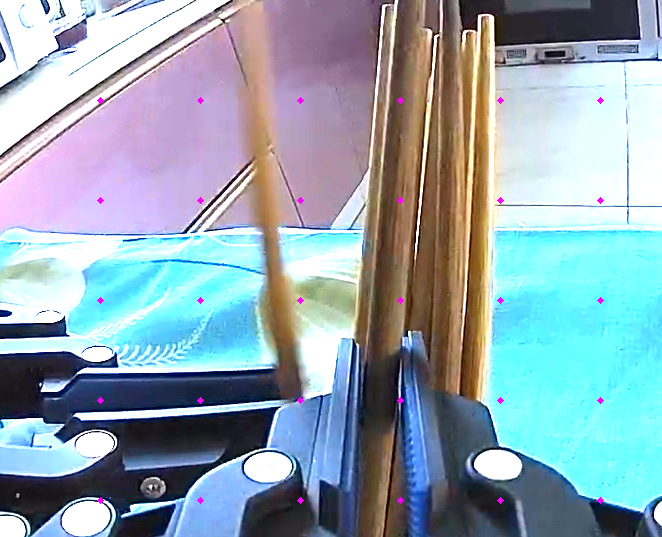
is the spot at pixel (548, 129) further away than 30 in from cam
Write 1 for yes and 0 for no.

1

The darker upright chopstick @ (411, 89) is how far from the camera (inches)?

5.0

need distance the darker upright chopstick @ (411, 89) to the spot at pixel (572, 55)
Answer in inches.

94.2

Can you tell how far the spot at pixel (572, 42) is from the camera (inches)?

83.1

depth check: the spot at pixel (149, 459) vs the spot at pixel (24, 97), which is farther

spot at pixel (24, 97)

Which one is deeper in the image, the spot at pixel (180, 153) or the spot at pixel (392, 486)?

spot at pixel (180, 153)

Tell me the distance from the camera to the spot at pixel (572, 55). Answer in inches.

84.5

